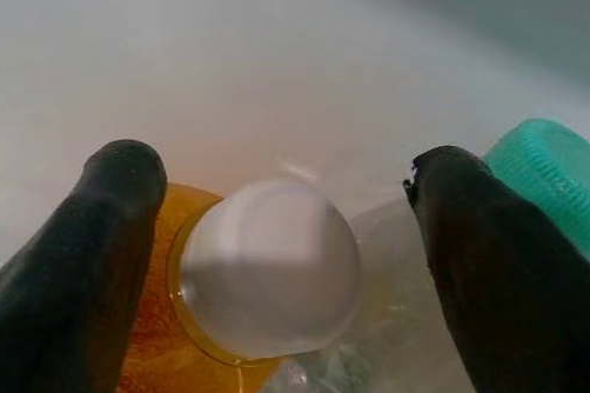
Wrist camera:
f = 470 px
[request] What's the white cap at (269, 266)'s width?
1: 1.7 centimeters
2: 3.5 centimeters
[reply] 2: 3.5 centimeters
